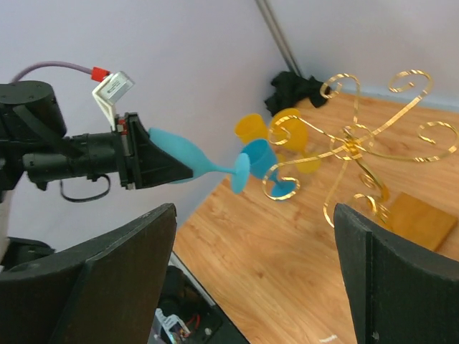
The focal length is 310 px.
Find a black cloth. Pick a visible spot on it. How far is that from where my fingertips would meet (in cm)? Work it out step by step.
Where the fingertips would meet: pixel (253, 210), depth: about 14.9 cm
Black cloth: pixel (295, 87), depth: about 103.5 cm
Ahead = object depth - fingertip depth = 103.5 - 14.9 = 88.6 cm
Right of the fingertips: about 10.3 cm
Down from the fingertips: about -29.6 cm
Total distance = sqrt(ahead^2 + right^2 + down^2) = sqrt(88.6^2 + 10.3^2 + (-29.6)^2) = 94.0 cm
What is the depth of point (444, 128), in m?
0.723
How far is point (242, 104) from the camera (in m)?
1.016
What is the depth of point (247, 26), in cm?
93.4
